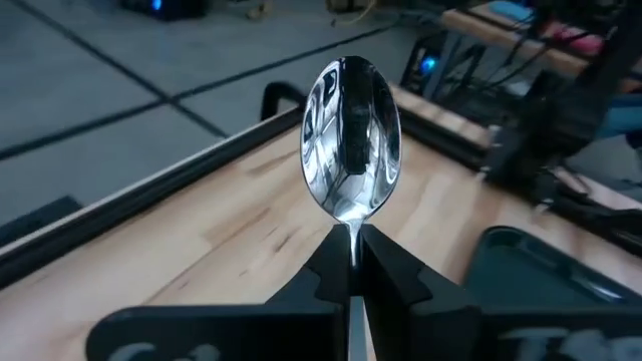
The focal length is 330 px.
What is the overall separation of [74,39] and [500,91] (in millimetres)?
3488

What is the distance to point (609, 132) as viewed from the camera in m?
1.995

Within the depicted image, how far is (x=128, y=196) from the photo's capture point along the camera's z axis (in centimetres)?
36.9

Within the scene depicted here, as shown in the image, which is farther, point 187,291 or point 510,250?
point 510,250

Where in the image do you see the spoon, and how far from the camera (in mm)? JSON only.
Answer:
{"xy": [350, 140], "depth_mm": 107}

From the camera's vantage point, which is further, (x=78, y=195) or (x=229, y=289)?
(x=78, y=195)

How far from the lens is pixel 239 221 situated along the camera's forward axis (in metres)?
0.398

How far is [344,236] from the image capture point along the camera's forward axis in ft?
0.314

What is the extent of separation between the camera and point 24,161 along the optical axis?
57.75 inches

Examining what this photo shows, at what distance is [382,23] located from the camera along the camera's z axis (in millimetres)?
4542

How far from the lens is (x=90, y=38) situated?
2499 mm

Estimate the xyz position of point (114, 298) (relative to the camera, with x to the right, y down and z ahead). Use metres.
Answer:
(-0.195, 0.107, 0.299)

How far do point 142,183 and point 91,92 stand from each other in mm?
2059

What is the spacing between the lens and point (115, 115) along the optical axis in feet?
6.066

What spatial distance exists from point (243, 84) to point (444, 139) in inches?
83.95

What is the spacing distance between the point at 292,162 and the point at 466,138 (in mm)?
365

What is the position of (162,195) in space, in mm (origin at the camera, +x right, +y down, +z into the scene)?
(-197, 14, 392)

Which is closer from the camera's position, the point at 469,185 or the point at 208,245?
the point at 208,245
